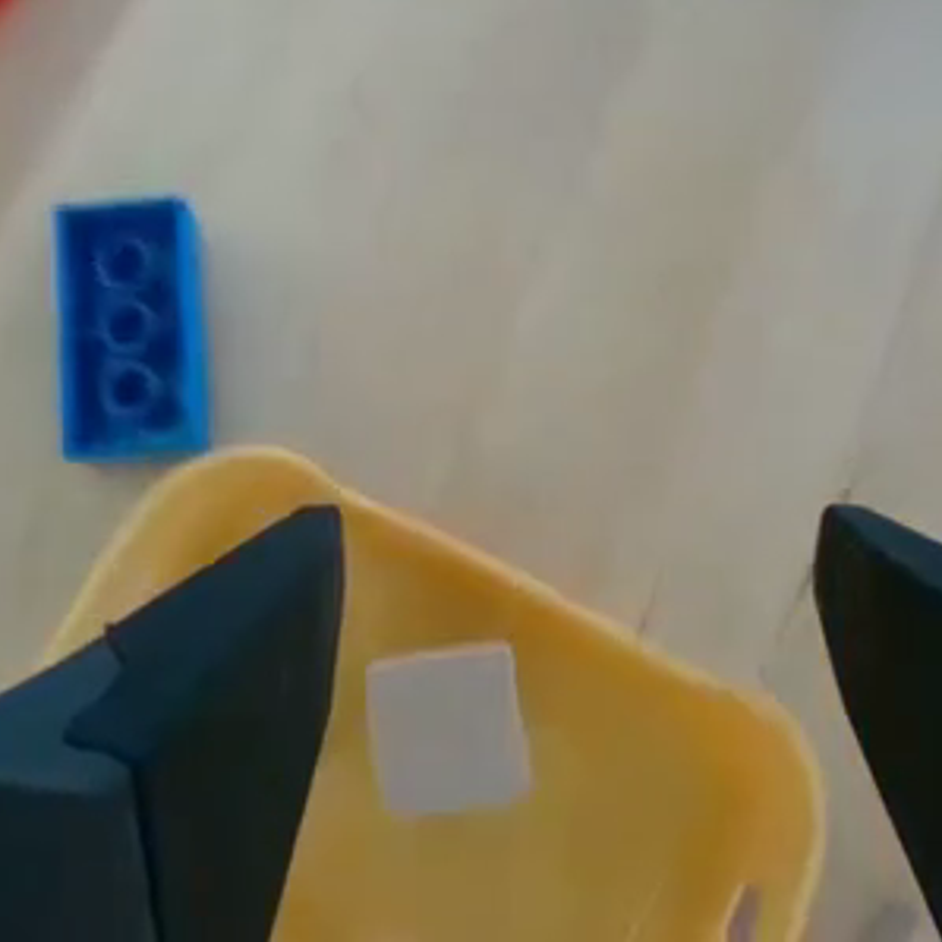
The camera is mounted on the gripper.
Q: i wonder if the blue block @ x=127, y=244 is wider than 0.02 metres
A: yes
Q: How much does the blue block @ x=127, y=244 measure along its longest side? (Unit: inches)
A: Around 2.6 inches, longest side.
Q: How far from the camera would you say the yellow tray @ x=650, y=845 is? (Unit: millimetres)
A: Around 252 millimetres.
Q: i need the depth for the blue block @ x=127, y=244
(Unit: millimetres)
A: Somewhere near 261 millimetres.
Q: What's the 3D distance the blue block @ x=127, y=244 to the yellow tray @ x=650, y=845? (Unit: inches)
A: 7.9 inches or so.
